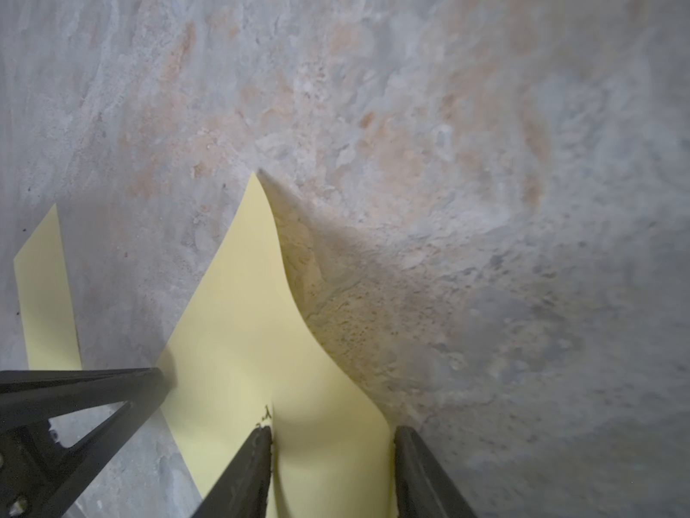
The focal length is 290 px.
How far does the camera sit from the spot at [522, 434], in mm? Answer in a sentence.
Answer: The spot at [522, 434] has a depth from the camera of 81 mm.
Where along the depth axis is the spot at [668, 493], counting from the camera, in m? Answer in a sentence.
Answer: In camera coordinates, the spot at [668, 493] has a depth of 0.068 m.
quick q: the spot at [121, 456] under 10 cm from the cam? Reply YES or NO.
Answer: NO
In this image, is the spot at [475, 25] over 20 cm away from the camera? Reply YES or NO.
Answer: NO
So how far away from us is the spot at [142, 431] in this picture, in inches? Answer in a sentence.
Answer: The distance from the camera to the spot at [142, 431] is 7.1 in.
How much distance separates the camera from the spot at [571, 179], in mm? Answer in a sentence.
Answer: The camera sees the spot at [571, 179] at a depth of 77 mm.
